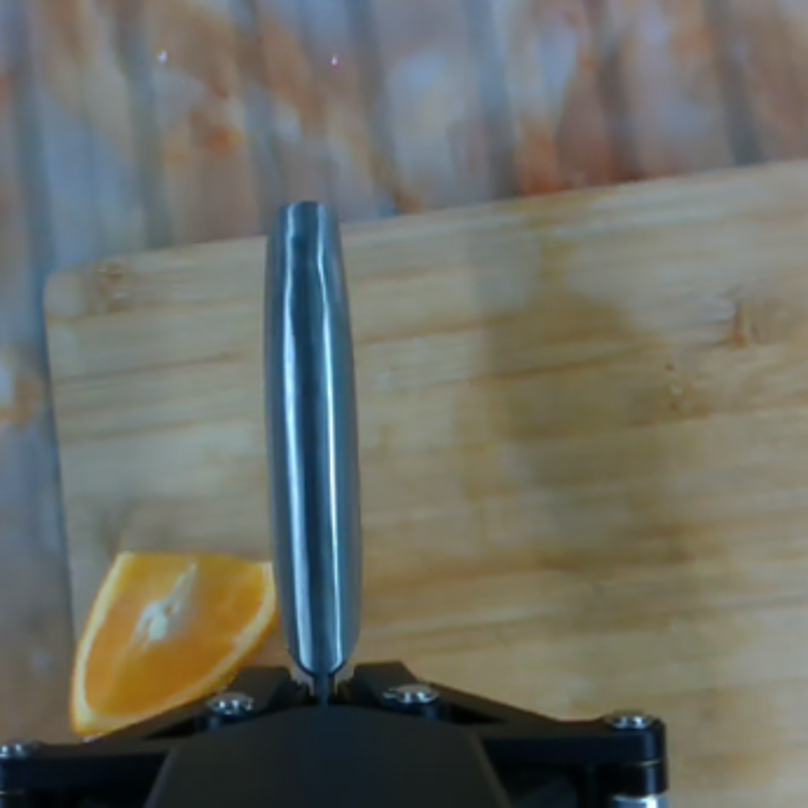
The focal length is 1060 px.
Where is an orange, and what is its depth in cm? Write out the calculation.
Location: (186, 607)
Edges: (81, 642), (254, 649)
Span in the image = √((254 - 81)² + (649 - 642)²) = 173 px
Actual span ≈ 5.1 cm
Distance from the camera = focal length · actual span / span in the image = 1060 · 5.1 / 173 = 31.2 cm
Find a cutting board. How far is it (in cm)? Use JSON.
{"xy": [685, 539], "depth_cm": 32.6}
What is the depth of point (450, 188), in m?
0.359
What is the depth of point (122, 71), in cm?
37.0
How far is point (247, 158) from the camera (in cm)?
36.4
